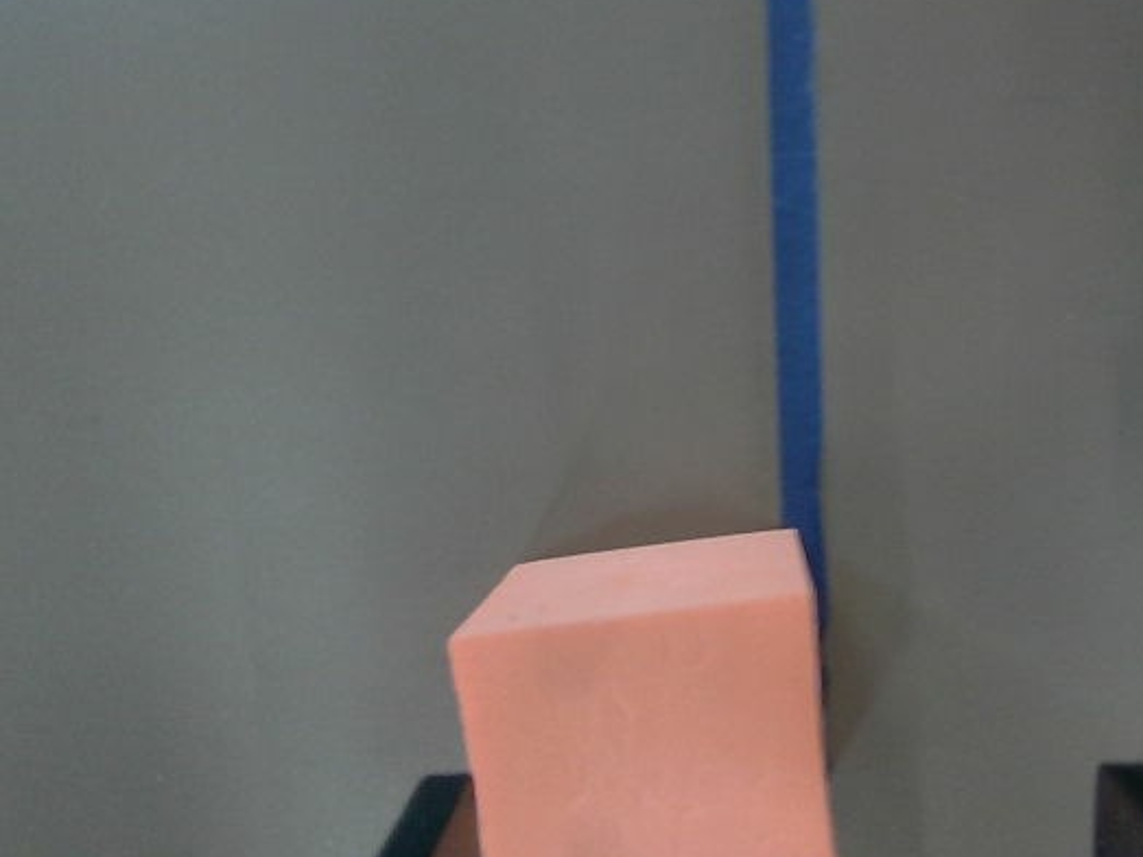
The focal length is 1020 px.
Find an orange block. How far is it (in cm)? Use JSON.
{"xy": [639, 685], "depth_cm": 16.3}
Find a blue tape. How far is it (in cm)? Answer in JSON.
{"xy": [803, 250], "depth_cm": 21.3}
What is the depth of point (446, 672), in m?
0.224
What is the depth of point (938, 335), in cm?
21.5
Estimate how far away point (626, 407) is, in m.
0.218
